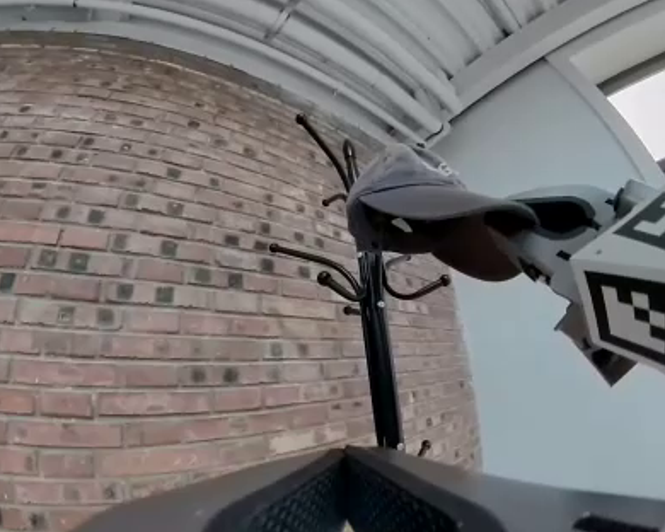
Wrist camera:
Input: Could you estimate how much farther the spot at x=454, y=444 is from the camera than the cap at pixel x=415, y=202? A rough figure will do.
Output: around 66 cm
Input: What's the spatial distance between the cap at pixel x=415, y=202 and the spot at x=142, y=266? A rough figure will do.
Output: around 60 cm
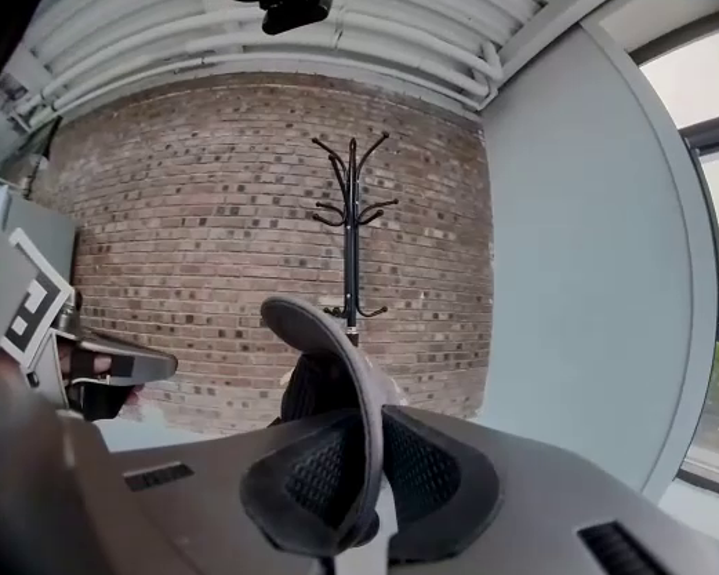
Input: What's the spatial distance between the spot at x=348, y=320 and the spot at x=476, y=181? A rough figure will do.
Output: around 133 cm
